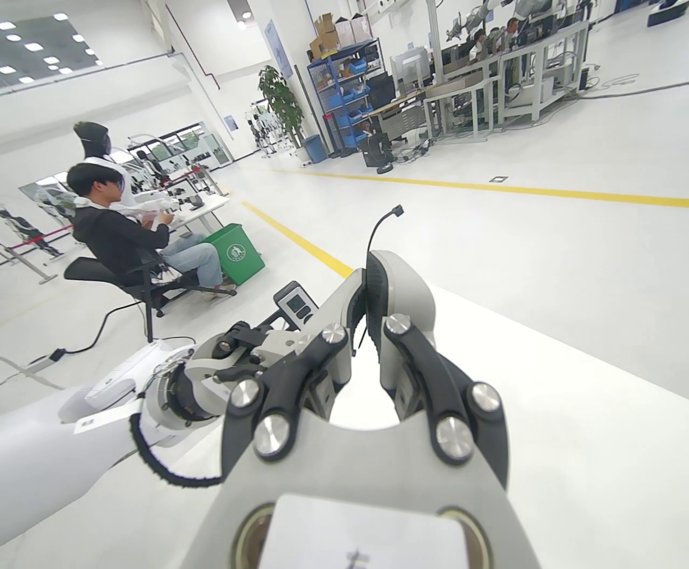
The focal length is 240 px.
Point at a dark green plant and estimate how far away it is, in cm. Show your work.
Pixel: (281, 99)
Opposite edges: (273, 111), (295, 98)
Span in pixels = sqrt((295 - 273)^2 + (111 - 98)^2) = 26 px
True span ≈ 52.0 cm
Depth = focal length * true span / span in pixels = 240 * 52.0 / 26 = 480.0 cm
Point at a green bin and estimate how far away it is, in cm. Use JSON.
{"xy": [240, 261], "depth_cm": 218.1}
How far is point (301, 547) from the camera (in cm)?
4.2
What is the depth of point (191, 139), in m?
5.735
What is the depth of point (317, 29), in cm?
395.4
